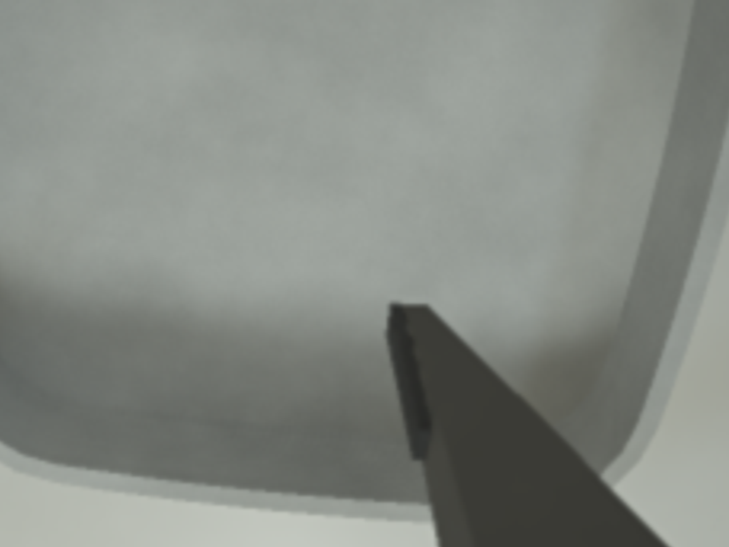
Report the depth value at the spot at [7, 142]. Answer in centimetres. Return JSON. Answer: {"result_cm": 24.3}
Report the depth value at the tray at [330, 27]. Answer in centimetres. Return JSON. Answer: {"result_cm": 23.5}
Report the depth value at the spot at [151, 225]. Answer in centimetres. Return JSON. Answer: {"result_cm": 25.8}
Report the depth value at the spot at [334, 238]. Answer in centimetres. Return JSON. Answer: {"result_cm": 26.4}
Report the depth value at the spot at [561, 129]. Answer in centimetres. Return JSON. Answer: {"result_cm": 25.3}
